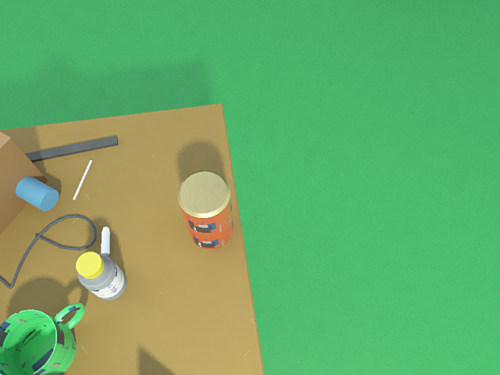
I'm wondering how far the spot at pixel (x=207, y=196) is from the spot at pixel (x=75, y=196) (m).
0.252 metres
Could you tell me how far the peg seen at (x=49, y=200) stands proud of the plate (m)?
0.047 metres
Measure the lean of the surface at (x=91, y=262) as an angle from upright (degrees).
90 deg
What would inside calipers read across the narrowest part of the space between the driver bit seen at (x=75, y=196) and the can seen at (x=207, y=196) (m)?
0.182 metres
